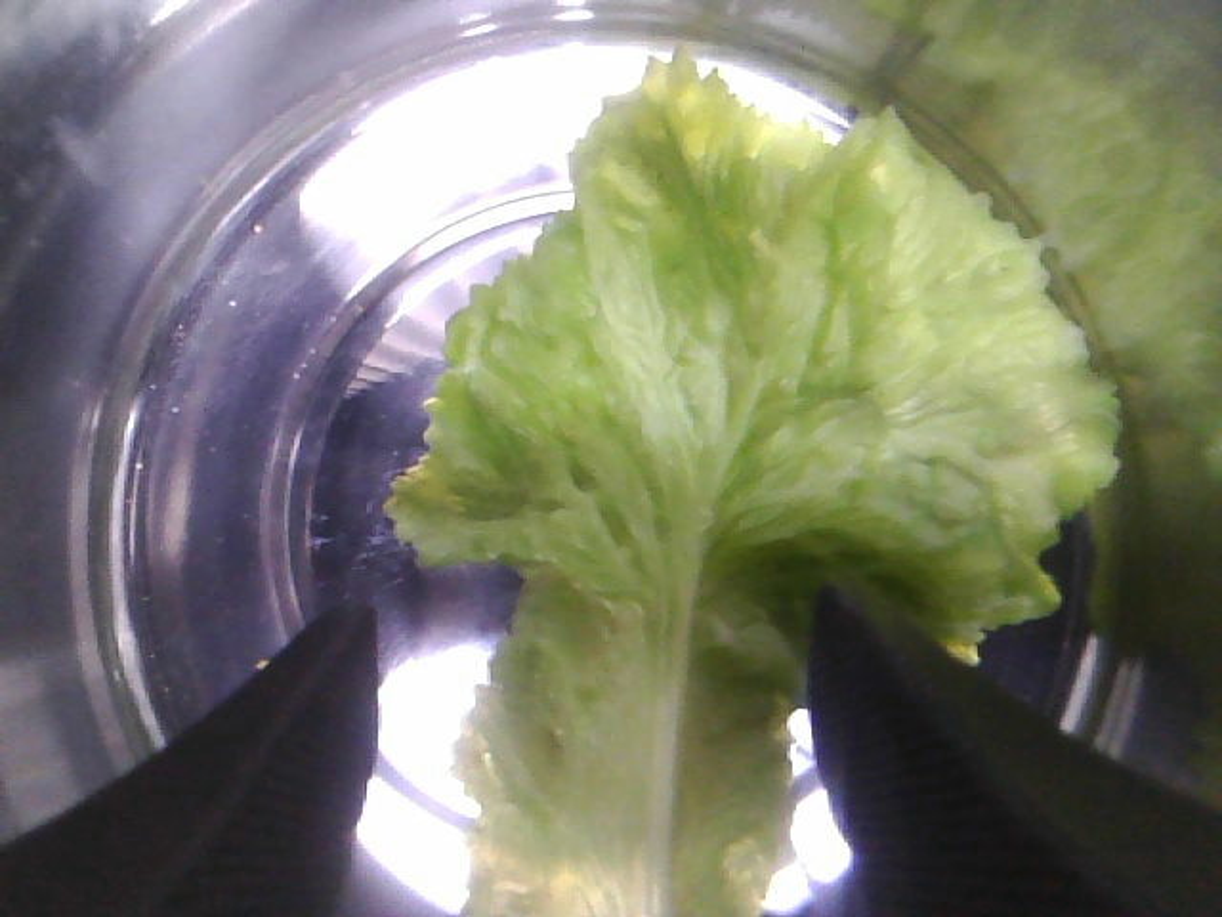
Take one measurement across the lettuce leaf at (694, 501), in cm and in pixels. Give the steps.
Actual span ~ 10.7 cm
Opposite edges: (468, 749), (975, 195)
Apparent span = sqrt((975 - 468)**2 + (749 - 195)**2) = 751 px
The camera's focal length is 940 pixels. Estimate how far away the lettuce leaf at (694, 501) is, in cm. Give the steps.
Distance = focal length * actual span / apparent span = 940 * 10.7 / 751 = 13.4 cm
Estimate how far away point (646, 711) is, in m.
0.125
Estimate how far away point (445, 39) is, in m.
0.169
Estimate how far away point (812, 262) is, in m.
0.122
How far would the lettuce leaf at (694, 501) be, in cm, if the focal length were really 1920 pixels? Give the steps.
Distance = focal length * actual span / apparent span = 1920 * 10.7 / 751 = 27.4 cm
